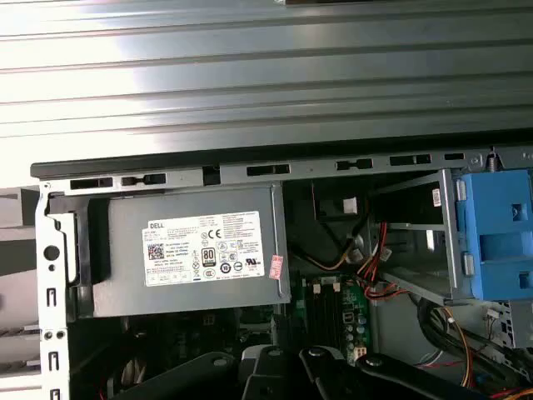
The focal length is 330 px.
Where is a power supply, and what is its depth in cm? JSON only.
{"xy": [192, 251], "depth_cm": 21.5}
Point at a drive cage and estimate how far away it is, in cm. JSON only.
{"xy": [504, 242], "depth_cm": 21.0}
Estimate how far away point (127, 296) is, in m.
0.213
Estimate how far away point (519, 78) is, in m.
0.388
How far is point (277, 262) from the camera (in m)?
0.215
